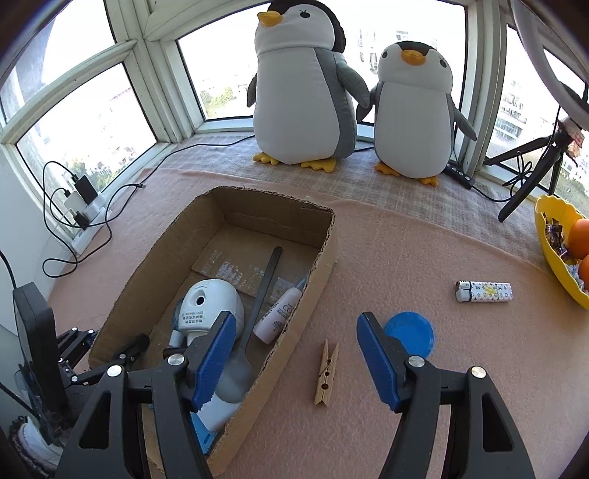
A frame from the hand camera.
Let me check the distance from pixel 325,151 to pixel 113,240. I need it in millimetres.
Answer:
Roughly 425mm.
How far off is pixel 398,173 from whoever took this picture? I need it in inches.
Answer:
That's 12.2in.
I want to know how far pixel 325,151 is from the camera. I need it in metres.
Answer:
Close to 0.325m.
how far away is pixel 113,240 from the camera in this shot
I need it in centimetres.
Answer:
It's roughly 34.0cm from the lens.
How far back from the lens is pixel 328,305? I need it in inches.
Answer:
Depth: 8.4in.
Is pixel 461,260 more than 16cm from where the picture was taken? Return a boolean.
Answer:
True
